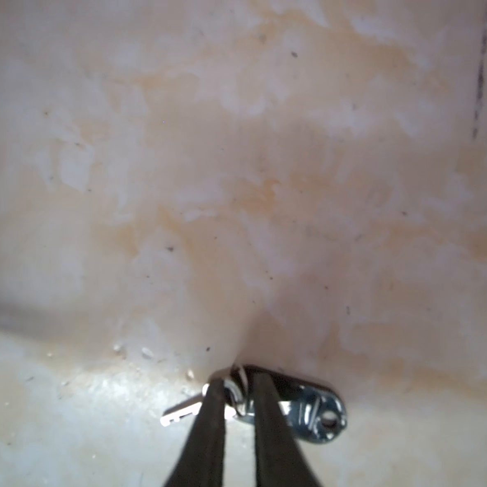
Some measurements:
Operator: Suppose the small silver key seen at (181, 413) gets towed away from the black-framed tag seen at (317, 415). Which side of the small silver key seen at (181, 413) is at the front, left or right?
Robot: left
Operator: Suppose a sheet of paper hides the photo's left half. Would most of the black-framed tag seen at (317, 415) be hidden?
Robot: no
